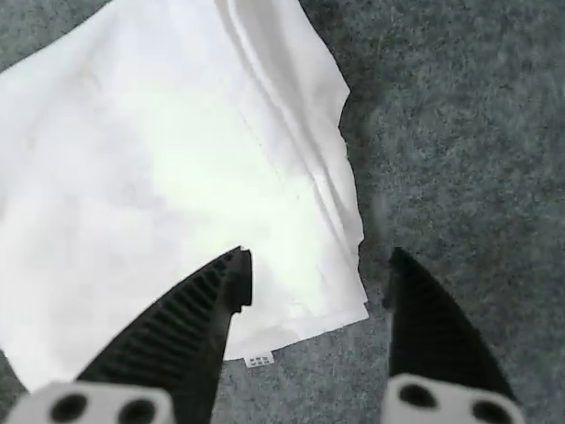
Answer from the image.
Input: Hey, which is nearer the camera, the point at [256, 201] or the point at [559, 315]?
a: the point at [256, 201]
b: the point at [559, 315]
Output: a
Input: The point at [481, 414] and the point at [203, 112]: how much farther off is the second one?
a: 89 millimetres
b: 46 millimetres
c: 172 millimetres
Output: a
Input: What's the distance to the point at [461, 121] from the camera position?
a: 307 millimetres
b: 173 millimetres
Output: b
Input: Would the point at [339, 110] be more than 90 millimetres from the camera in this shot?
a: No
b: Yes
Output: b
Input: Need depth of the point at [290, 258] from the camera.
a: 58 millimetres
b: 171 millimetres
c: 100 millimetres
d: 34 millimetres
Output: b
Input: How far apart, point to point, are the point at [481, 414] and the point at [461, 121]?
a: 86 millimetres
b: 131 millimetres
c: 198 millimetres
Output: b
